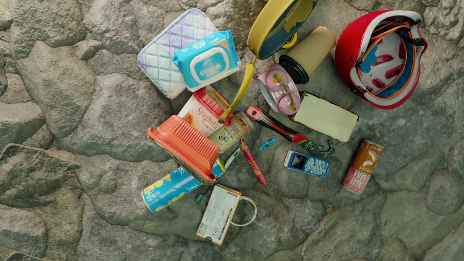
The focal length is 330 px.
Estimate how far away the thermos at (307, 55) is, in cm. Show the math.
Edges: (288, 73), (334, 35)
True size across the line of sight: about 14.7 cm
Size in the image = sqrt((334 - 288)^2 + (73 - 35)^2) = 60 px
Depth = focal length * true size / size in the image = 330 * 14.7 / 60 = 80.8 cm
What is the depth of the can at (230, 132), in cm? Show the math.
Edges: (216, 145), (248, 117)
True size across the line of sight: about 10.7 cm
Size in the image = sqrt((248 - 216)^2 + (145 - 117)^2) = 43 px
Depth = focal length * true size / size in the image = 330 * 10.7 / 43 = 82.1 cm
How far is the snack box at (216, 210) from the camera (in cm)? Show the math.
Edges: (228, 188), (208, 239)
True size across the line of sight: about 14.9 cm
Size in the image = sqrt((228 - 208)^2 + (239 - 188)^2) = 55 px
Depth = focal length * true size / size in the image = 330 * 14.9 / 55 = 89.4 cm
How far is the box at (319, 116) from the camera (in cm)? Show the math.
Edges: (299, 92), (358, 119)
True size across the line of sight: about 16.9 cm
Size in the image = sqrt((358 - 299)^2 + (119 - 92)^2) = 65 px
Depth = focal length * true size / size in the image = 330 * 16.9 / 65 = 85.8 cm
